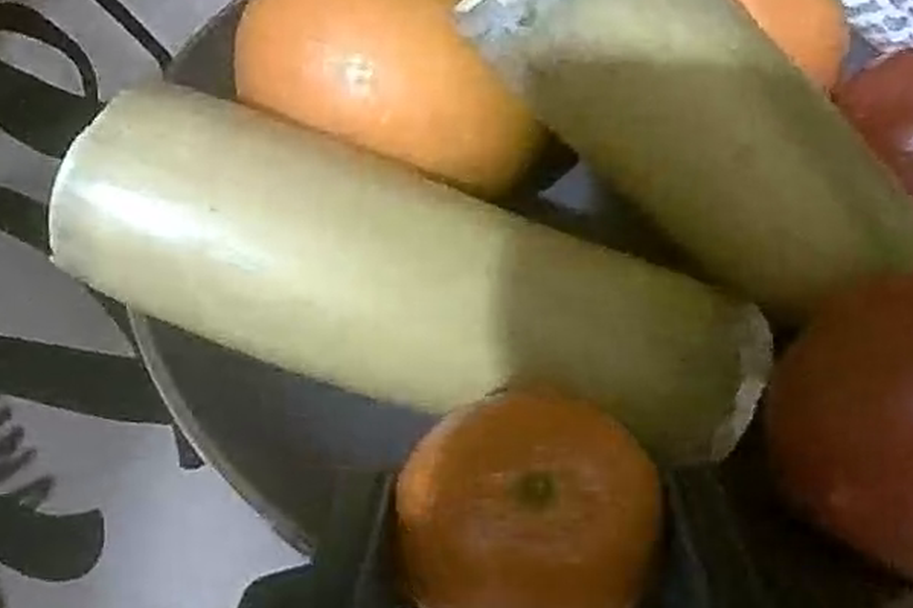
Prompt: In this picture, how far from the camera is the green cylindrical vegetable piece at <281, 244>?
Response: roughly 0.132 m

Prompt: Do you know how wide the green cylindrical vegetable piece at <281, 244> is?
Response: roughly 0.035 m

